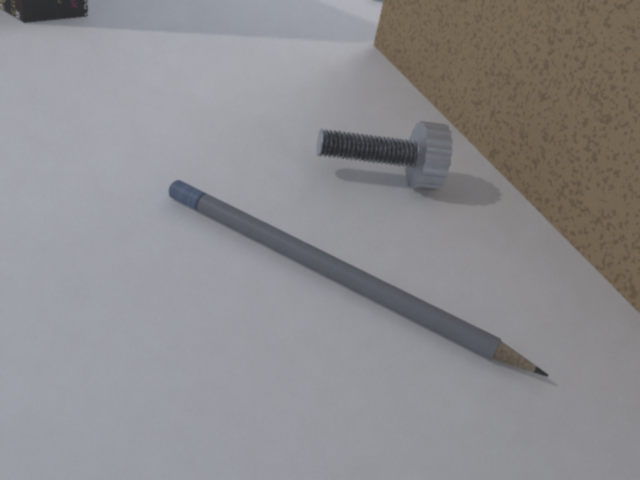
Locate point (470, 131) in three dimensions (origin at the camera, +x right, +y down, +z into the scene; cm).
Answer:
(7.9, -5.7, 33.1)

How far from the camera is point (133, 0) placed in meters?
0.427

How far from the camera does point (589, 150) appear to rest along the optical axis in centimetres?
25.2

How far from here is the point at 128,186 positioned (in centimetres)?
23.8

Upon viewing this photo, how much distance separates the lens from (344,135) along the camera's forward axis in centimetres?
26.3

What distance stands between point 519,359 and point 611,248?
0.265ft

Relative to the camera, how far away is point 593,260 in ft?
0.823

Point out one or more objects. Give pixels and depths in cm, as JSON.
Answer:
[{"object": "bolt", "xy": [413, 153], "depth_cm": 26.7}]

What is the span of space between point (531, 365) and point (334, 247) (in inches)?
3.10

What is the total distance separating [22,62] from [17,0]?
6.3 centimetres

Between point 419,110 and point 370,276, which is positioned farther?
point 419,110

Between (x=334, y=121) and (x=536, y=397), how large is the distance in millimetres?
182

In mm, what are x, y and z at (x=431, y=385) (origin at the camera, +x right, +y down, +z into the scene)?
(32, 42, 181)

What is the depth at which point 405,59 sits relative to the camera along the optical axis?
0.397 metres

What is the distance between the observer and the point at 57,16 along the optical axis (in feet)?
1.208

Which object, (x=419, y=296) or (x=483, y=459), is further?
(x=419, y=296)

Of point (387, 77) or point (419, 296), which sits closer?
point (419, 296)

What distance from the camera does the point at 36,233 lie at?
0.673 ft
